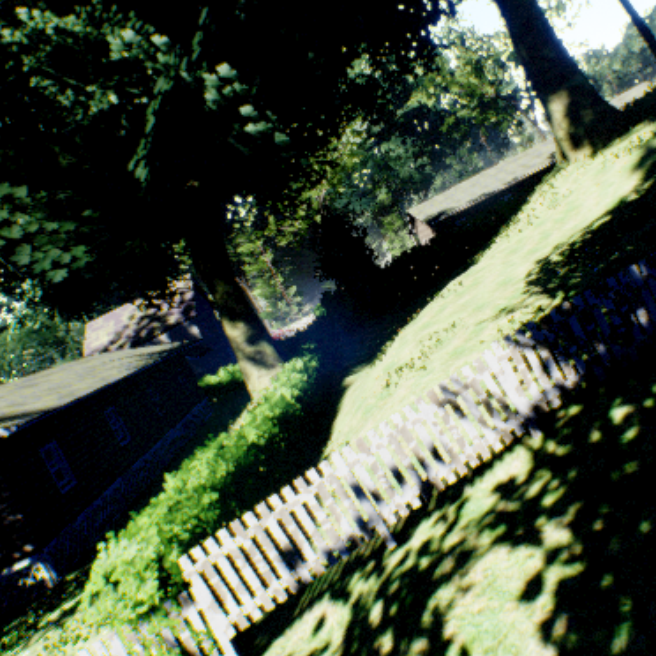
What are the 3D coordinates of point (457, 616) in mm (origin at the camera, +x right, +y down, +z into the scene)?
(1430, 3026, 6357)

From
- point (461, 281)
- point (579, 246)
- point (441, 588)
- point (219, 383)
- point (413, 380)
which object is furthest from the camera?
point (219, 383)

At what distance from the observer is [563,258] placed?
13557 mm

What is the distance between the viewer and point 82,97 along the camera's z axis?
48.3 ft

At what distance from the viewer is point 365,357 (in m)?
26.4

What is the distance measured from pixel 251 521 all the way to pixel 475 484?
312 cm

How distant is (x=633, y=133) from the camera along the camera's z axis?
18667 millimetres

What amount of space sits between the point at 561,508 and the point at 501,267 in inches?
452

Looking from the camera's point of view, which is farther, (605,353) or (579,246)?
(579,246)

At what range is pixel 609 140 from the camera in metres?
20.0

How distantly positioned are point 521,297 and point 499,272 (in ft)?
12.1

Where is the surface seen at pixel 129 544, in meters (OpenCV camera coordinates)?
(-2.64, 2.89, 8.72)

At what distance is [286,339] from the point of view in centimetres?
4296

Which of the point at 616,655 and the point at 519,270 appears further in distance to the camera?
the point at 519,270

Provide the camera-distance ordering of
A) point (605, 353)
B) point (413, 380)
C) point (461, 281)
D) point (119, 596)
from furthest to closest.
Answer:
point (461, 281)
point (413, 380)
point (119, 596)
point (605, 353)

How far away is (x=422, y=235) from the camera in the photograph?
58.2 m

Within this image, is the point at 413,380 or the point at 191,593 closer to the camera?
the point at 191,593

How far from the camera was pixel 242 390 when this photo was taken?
137ft

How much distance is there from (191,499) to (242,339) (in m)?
16.6

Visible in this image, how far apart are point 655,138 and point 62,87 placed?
17.8 meters

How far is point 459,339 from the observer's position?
13481 millimetres

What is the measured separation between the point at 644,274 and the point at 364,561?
5779 mm

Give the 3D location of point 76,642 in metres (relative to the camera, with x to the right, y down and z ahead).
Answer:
(-4.83, 6.10, 12.97)
